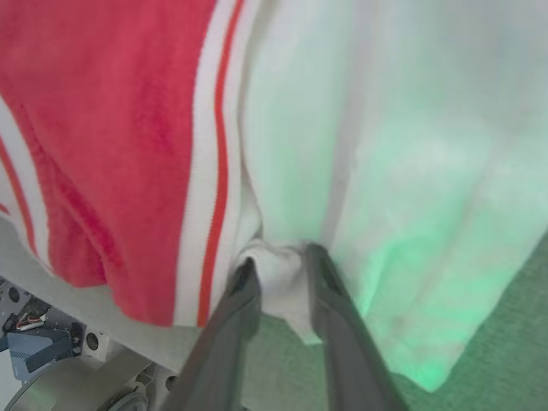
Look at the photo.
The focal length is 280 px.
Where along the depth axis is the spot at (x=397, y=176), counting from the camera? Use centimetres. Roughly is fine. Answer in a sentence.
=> The camera sees the spot at (x=397, y=176) at a depth of 9 cm.
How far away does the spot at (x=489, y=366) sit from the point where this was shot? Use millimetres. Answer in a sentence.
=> From the lens, the spot at (x=489, y=366) is about 89 mm away.
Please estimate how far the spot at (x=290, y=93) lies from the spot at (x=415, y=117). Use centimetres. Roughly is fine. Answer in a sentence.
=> The spot at (x=290, y=93) and the spot at (x=415, y=117) sit about 4 cm from each other.
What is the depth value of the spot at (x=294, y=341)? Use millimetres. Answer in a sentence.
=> The depth of the spot at (x=294, y=341) is 111 mm.
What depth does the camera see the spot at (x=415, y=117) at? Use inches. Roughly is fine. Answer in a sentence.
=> The camera is separated from the spot at (x=415, y=117) by 3 in.
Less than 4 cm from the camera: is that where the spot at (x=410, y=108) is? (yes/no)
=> No
